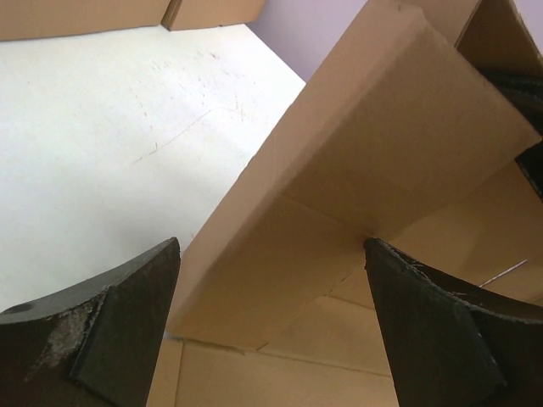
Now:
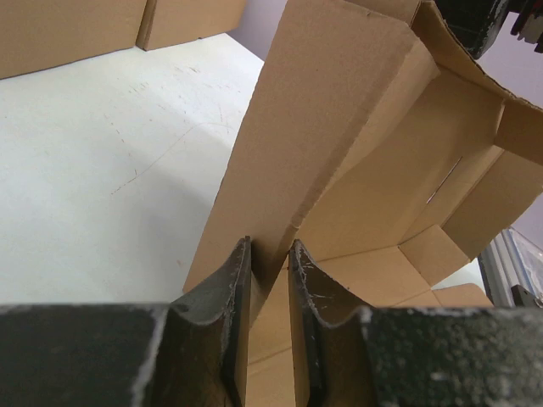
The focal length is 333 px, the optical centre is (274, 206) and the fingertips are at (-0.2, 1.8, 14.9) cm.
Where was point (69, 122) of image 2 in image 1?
[96, 89]
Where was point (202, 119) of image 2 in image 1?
[219, 104]
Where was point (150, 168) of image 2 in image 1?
[170, 143]
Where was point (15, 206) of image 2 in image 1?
[45, 162]
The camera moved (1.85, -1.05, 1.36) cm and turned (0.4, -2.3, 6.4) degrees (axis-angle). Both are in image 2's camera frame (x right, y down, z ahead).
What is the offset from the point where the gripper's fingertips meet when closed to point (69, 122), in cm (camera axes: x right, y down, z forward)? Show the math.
Match in image 1: (96, 89)
Lens distortion: small
With the camera's turn undone = (96, 89) rotated by (-0.4, 2.3, -6.4) degrees = (102, 113)
Disparity in x = 102 − 69 = 33 px
Pixels from centre = 102 − 274 = -172 px
Depth = (focal length × move right − pixels from centre × move ahead) ÷ disparity = (333 × 1.85 − (-172) × 1.36) ÷ 33 = (616.05 − (-233.92)) ÷ 33 = 849.97 ÷ 33 = 25.8 cm
Right of the camera ≈ -16.1 cm
Down from the camera ≈ -6.6 cm
Offset = (right, down, depth) − fingertips = (-16.1, -6.6, 25.8) − (-0.2, 1.8, 14.9) = (-15.9, -8.4, 10.9) cm
Would the fingertips close on that exact spot? no
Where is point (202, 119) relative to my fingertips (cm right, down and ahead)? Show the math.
Match in image 1: (219, 104)
Lens distortion: small
With the camera's turn undone = (219, 104) rotated by (-0.4, 2.3, -6.4) degrees = (222, 113)
Disparity in x = 222 − 202 = 20 px
Pixels from centre = 222 − 274 = -52 px
Depth = (focal length × move right − pixels from centre × move ahead) ÷ disparity = (333 × 1.85 − (-52) × 1.36) ÷ 20 = (616.05 − (-70.72)) ÷ 20 = 686.77 ÷ 20 = 34.3 cm
Right of the camera = (x − centre x) × depth ÷ focal length = (202 − 274) × 34.3 ÷ 333 = -7.4 cm
Down from the camera = (y − centre y) × depth ÷ focal length = (119 − 206) × 34.3 ÷ 333 = -9.0 cm
Offset = (right, down, depth) − fingertips = (-7.4, -9.0, 34.3) − (-0.2, 1.8, 14.9) = (-7.2, -10.8, 19.4) cm
Would the fingertips close on that exact spot? no
